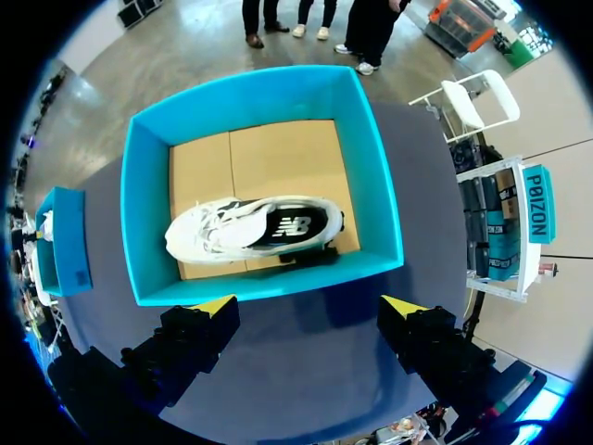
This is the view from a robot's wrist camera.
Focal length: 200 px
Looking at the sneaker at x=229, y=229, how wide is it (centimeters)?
7.3 centimeters
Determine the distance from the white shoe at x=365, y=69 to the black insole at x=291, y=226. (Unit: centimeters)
161.6 centimeters
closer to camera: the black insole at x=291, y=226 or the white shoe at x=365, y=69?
the black insole
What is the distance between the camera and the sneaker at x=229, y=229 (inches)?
9.3 inches
